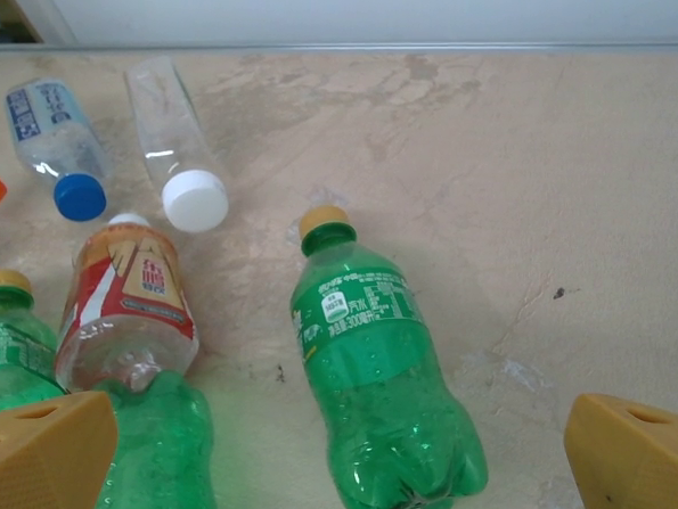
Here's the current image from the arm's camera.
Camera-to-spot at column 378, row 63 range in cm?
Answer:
42.2 cm
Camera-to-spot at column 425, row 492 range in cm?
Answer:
16.2 cm
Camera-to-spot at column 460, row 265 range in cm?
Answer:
27.3 cm
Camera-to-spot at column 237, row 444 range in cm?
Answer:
22.8 cm
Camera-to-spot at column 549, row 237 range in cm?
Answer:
27.6 cm
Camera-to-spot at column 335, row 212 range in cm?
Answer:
25.7 cm
